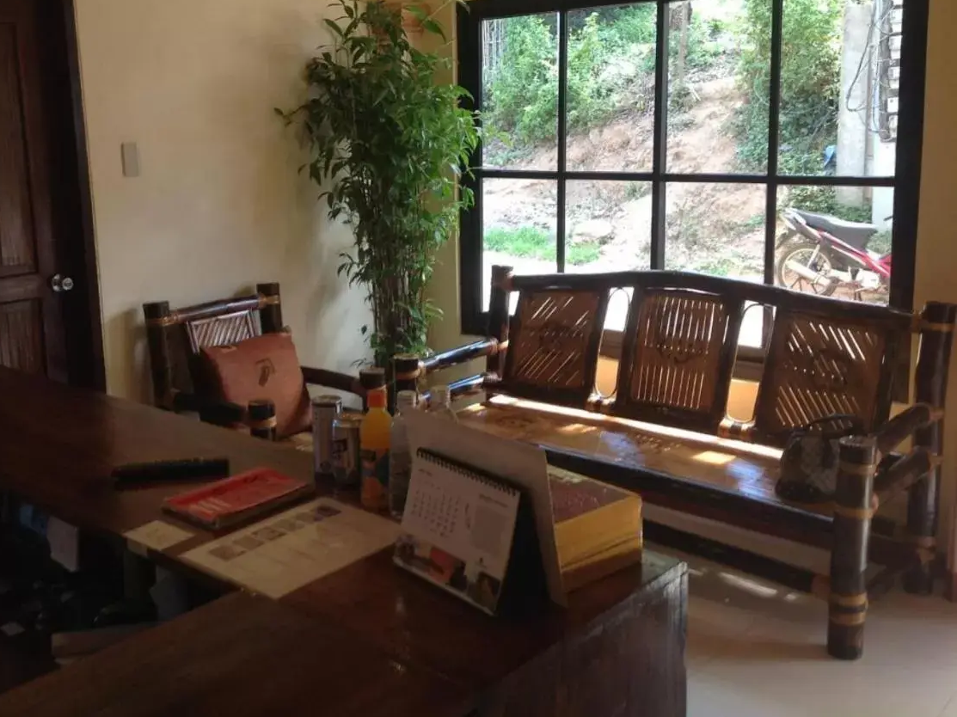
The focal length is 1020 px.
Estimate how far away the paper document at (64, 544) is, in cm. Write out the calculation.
Edge pixels: (51, 516), (75, 571)
Actual span ≈ 12.9 cm
Span in the image = sqrt((75 - 51)^2 + (571 - 516)^2) = 60 px
Depth = focal length * actual span / span in the image = 1020 * 12.9 / 60 = 219.3 cm
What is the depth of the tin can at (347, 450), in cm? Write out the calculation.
Edge pixels: (346, 413), (345, 486)
Actual span ≈ 14.3 cm
Span in the image = sqrt((346 - 345)^2 + (486 - 413)^2) = 73 px
Depth = focal length * actual span / span in the image = 1020 * 14.3 / 73 = 199.8 cm
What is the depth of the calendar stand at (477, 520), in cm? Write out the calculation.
Edge pixels: (400, 519), (544, 575)
Actual span ≈ 23.2 cm
Span in the image = sqrt((544 - 400)^2 + (575 - 519)^2) = 155 px
Depth = focal length * actual span / span in the image = 1020 * 23.2 / 155 = 152.7 cm
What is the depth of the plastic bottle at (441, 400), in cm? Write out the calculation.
Edge pixels: (444, 385), (451, 418)
Actual span ≈ 6.5 cm
Span in the image = sqrt((451 - 444)^2 + (418 - 385)^2) = 34 px
Depth = focal length * actual span / span in the image = 1020 * 6.5 / 34 = 195.0 cm
